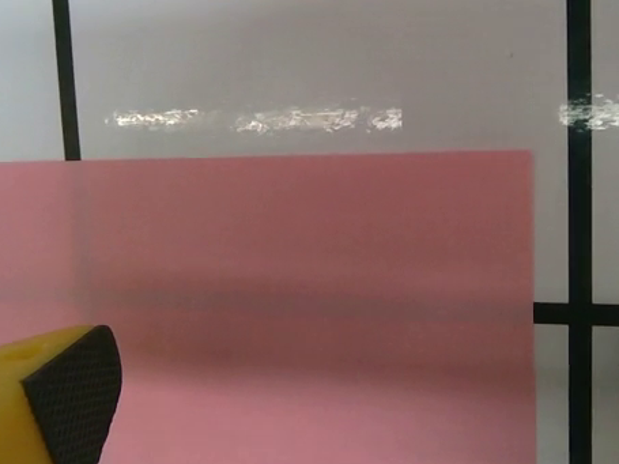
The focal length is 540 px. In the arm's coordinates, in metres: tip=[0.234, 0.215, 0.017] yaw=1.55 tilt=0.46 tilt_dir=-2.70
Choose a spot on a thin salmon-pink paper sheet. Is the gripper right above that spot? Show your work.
Thin salmon-pink paper sheet: at (316, 313)
Spot straight below the gripper: (381, 332)
Error right in the image ≈ -0.013 m
Error up in the image ≈ 0.003 m
Image right, in the arm's axes = (cos(yaw), sin(yaw)) = (cos(1.55), sin(1.55)) = (0.021, 1.000)
Image up, in the arm's axes = (-sin(yaw), cos(yaw)) = (-1.000, 0.021)
Move = error right × image right + error up × image up = -0.013 × (0.021, 1.000) + 0.003 × (-1.000, 0.021) = (-0.003, -0.013) m
New position = tip + move = (0.234, 0.215) + (-0.003, -0.013) = (0.231, 0.202) m
Distance to move = √((-0.003)² + (-0.013)²) = 0.013 m
Lined up (within 0.02 m)? 0.013 < 0.02, so yes
